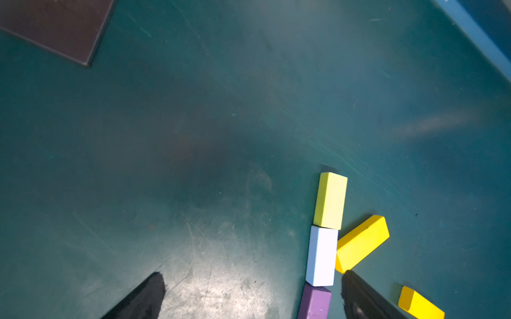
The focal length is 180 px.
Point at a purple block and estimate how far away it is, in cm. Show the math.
Location: (316, 296)
Endpoints: (301, 300), (329, 306)
Size in the image = √((329 - 301)² + (306 - 300)²) = 29 px
True size ≈ 3.2 cm
Depth = focal length × true size / size in the image = 180 × 3.2 / 29 = 19.9 cm
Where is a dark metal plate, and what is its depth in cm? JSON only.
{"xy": [62, 25], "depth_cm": 13.6}
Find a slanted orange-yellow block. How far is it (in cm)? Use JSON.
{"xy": [366, 237], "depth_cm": 22.6}
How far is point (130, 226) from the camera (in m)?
0.148
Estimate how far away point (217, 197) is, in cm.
17.4
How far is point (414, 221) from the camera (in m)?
0.280
